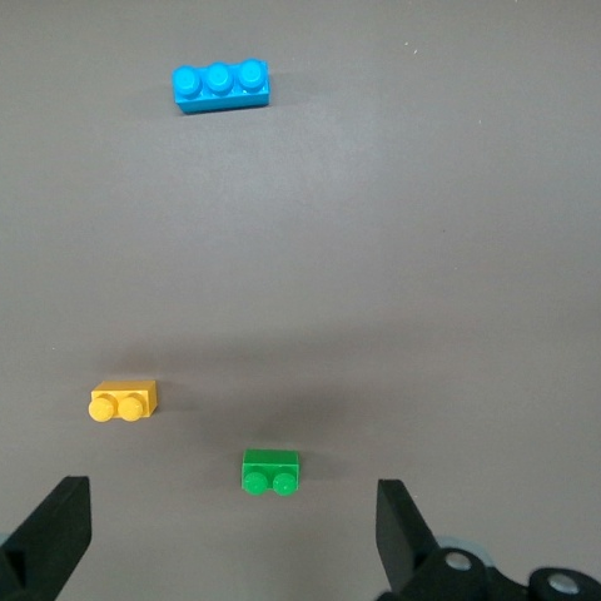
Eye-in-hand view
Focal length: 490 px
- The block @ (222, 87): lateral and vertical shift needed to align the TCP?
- left 0.03 m; up 0.25 m
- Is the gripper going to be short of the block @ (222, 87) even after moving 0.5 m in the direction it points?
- no
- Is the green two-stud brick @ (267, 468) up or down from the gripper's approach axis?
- down
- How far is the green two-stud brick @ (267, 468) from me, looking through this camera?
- 0.53 m
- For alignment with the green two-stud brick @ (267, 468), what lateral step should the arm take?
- right 0.01 m
